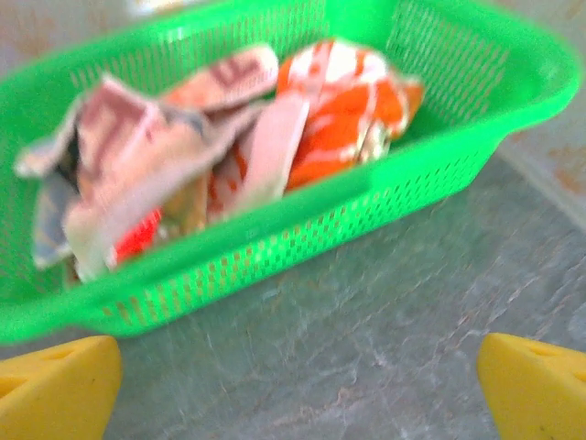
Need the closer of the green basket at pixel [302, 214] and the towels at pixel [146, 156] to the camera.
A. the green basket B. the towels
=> A
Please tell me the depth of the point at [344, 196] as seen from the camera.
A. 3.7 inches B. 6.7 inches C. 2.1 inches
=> B
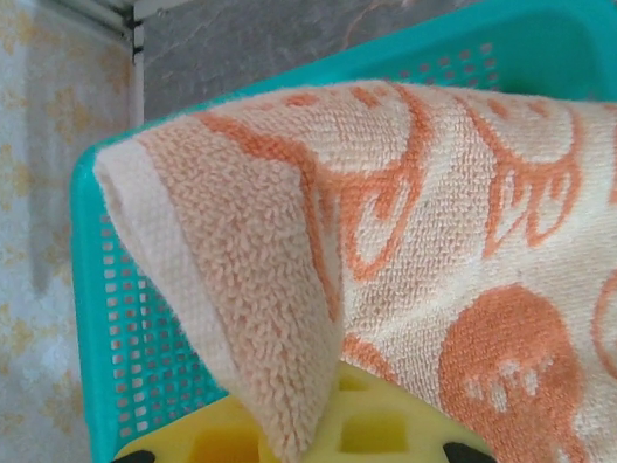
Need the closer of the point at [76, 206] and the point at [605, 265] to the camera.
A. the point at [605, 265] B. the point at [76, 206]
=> A
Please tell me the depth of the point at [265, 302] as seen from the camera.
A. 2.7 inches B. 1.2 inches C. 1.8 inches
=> A
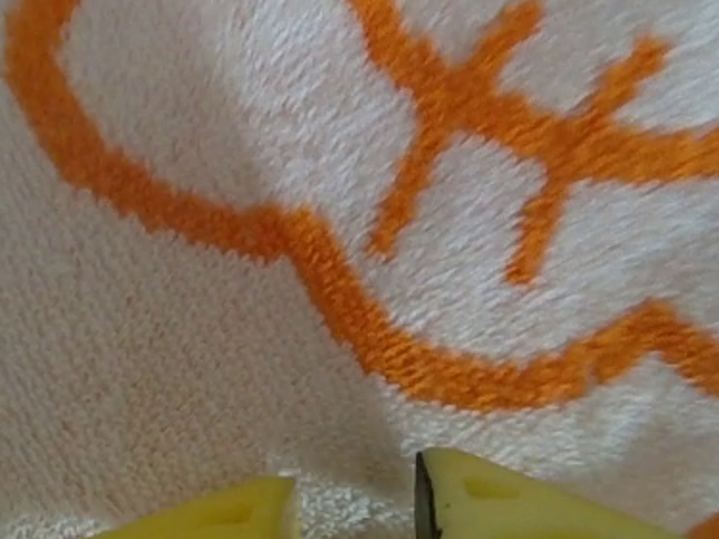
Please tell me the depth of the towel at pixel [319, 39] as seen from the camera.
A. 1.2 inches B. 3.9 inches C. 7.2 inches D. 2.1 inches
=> B
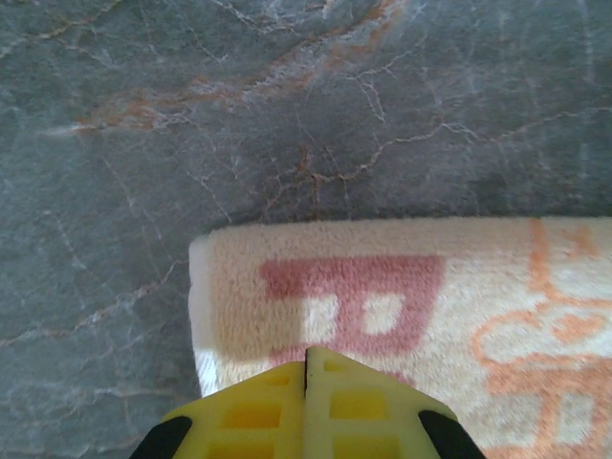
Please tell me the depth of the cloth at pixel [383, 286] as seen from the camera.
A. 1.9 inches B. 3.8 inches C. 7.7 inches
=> B
